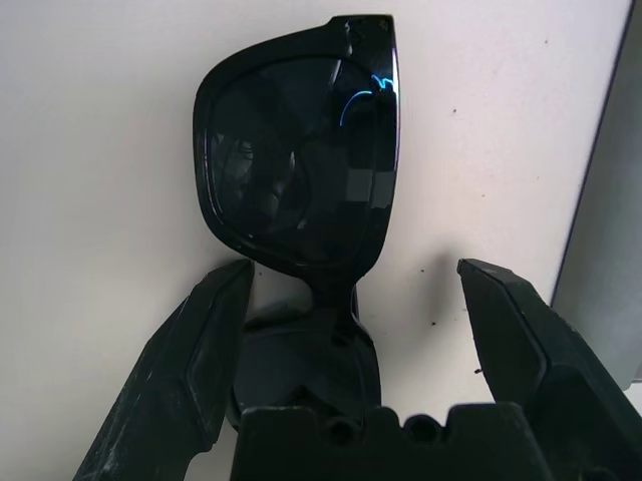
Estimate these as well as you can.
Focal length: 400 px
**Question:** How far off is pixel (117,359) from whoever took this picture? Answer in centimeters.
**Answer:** 12.1 cm.

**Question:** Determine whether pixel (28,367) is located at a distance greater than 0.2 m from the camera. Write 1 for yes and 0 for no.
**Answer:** 0

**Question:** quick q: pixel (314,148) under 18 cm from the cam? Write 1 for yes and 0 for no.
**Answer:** 1

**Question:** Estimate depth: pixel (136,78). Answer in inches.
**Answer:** 3.7 in.

